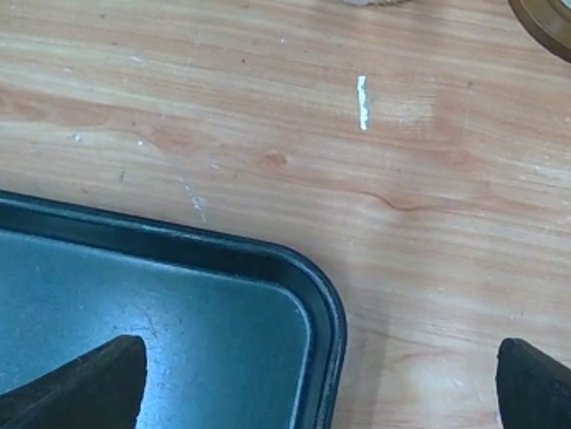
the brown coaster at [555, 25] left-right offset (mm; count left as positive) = -102
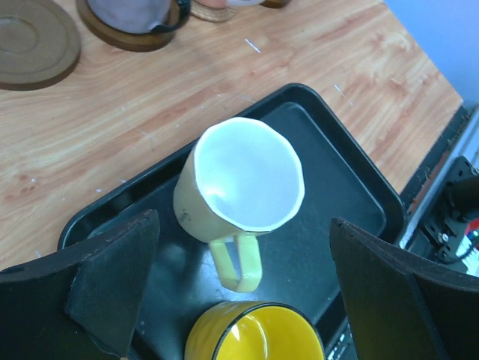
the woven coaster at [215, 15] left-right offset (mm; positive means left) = 44
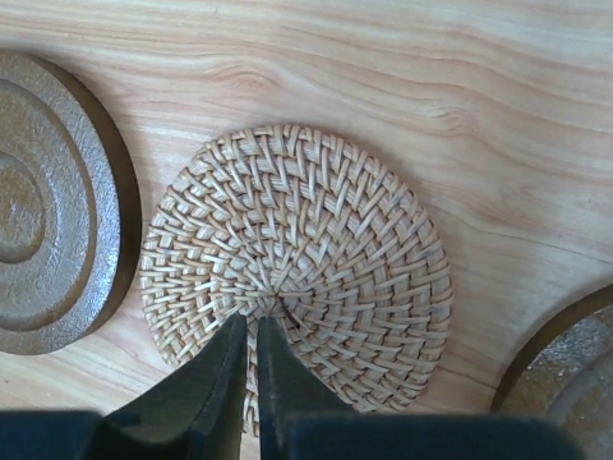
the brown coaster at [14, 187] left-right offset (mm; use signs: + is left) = 86
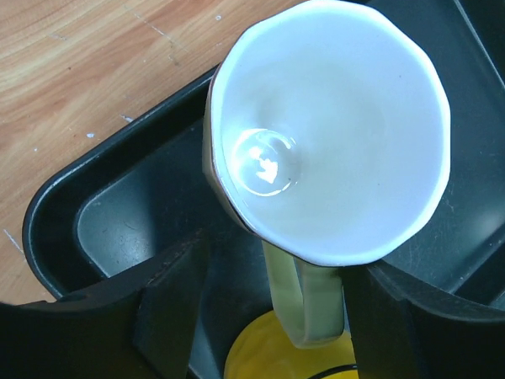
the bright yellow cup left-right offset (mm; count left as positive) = 3
